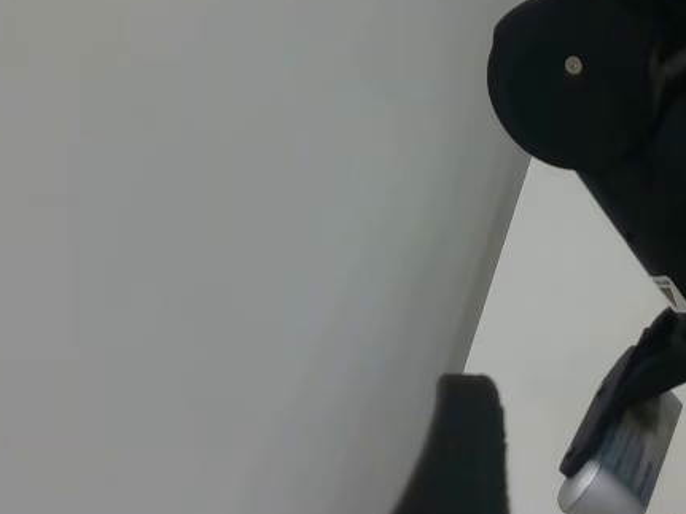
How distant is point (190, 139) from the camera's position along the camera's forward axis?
722mm

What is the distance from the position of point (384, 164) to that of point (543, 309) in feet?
0.657

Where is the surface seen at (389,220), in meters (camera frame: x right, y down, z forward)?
(0.041, -0.033, 0.871)

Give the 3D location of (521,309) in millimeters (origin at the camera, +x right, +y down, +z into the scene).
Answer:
(148, 44, 801)

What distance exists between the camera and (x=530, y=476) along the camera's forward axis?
0.692m

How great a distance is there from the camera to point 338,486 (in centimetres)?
78.7

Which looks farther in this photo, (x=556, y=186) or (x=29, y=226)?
(x=556, y=186)

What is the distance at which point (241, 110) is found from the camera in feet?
2.494

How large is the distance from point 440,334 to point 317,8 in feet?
1.024

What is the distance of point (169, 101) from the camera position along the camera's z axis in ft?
2.336

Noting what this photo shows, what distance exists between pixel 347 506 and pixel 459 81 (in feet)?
1.418

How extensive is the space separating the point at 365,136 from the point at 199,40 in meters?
0.186

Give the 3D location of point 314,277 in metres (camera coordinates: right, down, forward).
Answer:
(-0.023, 0.017, 0.797)

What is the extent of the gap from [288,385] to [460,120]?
0.351m

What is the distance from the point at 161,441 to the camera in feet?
2.227

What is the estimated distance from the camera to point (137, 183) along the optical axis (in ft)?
2.250

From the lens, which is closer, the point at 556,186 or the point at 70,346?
the point at 70,346

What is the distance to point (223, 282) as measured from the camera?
730 mm

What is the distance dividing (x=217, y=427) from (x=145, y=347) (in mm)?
82

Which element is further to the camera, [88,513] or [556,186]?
[556,186]

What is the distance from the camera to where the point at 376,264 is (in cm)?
85.1
